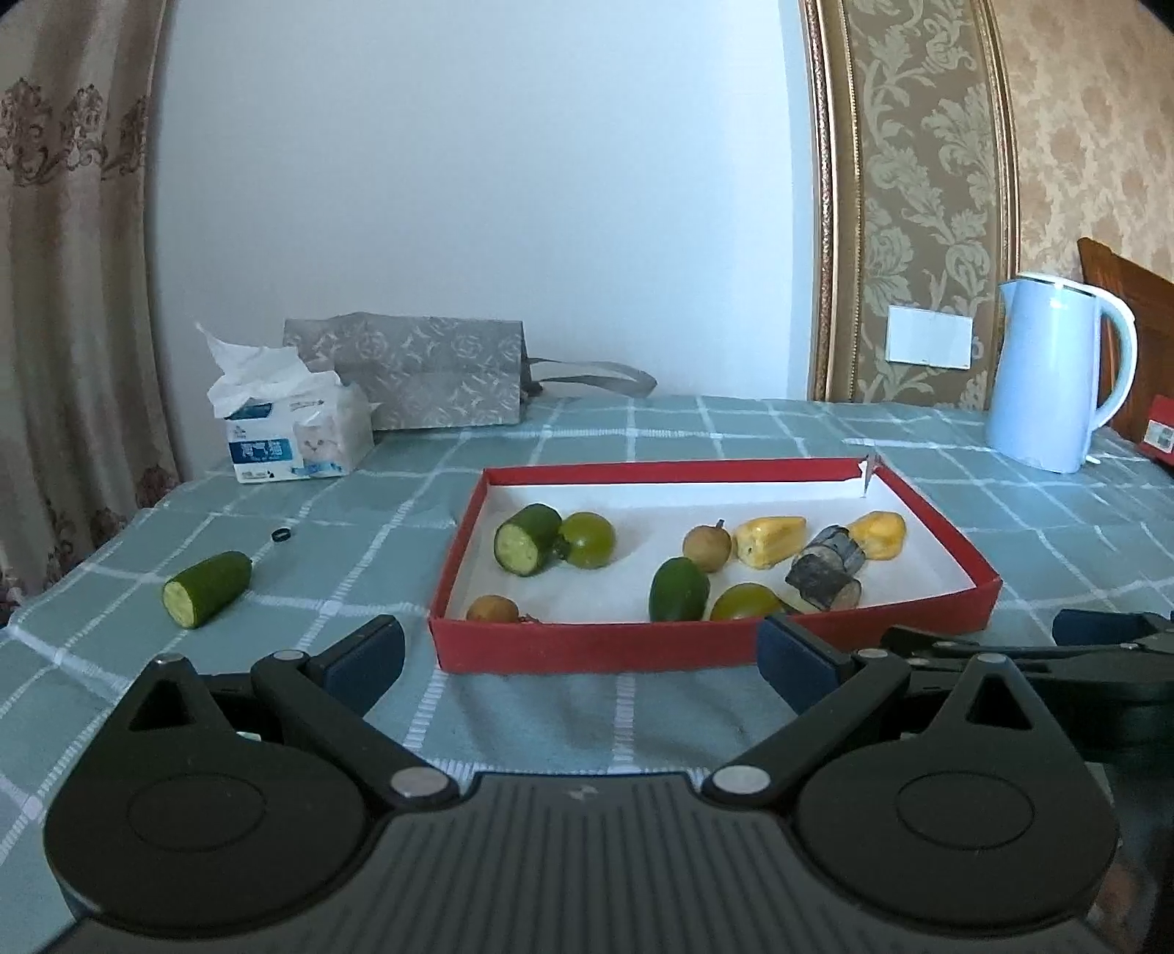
Of the round green fruit and the grey patterned paper bag, the camera is farther from the grey patterned paper bag.
The camera is separated from the tissue pack by 46 centimetres.
Straight-line distance, the green checked cloth at (x=660, y=431) to the red tray at (x=704, y=641): 37 centimetres.
